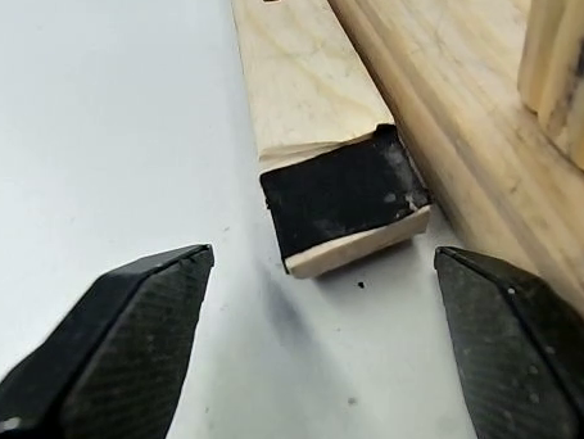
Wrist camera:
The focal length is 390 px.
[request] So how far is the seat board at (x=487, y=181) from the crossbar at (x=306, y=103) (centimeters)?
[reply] Straight line: 5 centimeters.
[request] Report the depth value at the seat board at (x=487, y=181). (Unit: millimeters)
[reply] Depth: 80 millimeters.
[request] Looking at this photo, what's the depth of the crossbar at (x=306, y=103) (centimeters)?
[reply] That's 11 centimeters.
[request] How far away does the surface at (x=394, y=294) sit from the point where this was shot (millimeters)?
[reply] I'd say 95 millimeters.
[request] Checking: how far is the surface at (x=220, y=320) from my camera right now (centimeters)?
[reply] That's 10 centimeters.
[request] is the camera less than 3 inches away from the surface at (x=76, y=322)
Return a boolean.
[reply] True
